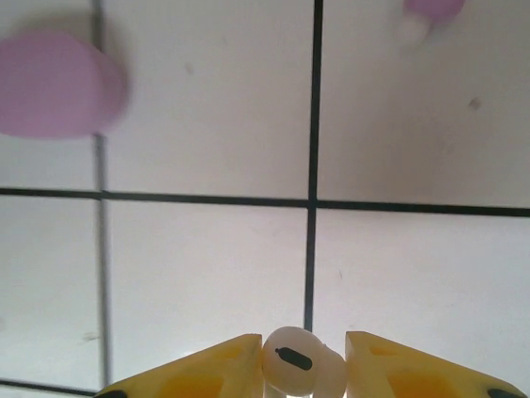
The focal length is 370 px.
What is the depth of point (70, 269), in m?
0.180
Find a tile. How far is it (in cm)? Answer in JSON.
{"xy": [459, 119], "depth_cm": 14.5}
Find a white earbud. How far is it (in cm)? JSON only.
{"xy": [302, 367], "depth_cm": 8.1}
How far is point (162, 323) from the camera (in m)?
0.175
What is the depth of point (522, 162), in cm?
14.3
